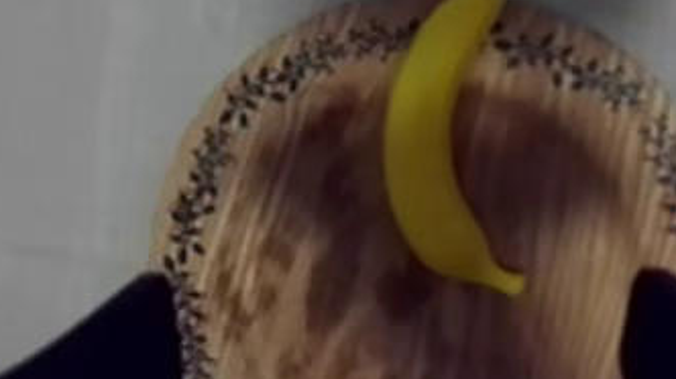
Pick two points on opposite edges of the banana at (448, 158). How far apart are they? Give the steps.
True size ≈ 12.9 cm
Opposite edges: (438, 6), (457, 278)
Apparent size = √((457 - 438)² + (278 - 6)²) = 273 px
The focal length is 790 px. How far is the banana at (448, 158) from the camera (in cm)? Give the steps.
Depth = focal length × true size / apparent size = 790 × 12.9 / 273 = 37.3 cm
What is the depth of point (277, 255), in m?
0.41
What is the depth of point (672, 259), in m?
0.37
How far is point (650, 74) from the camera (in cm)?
37.0
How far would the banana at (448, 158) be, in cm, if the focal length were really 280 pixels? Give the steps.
Depth = focal length × true size / apparent size = 280 × 12.9 / 273 = 13.2 cm
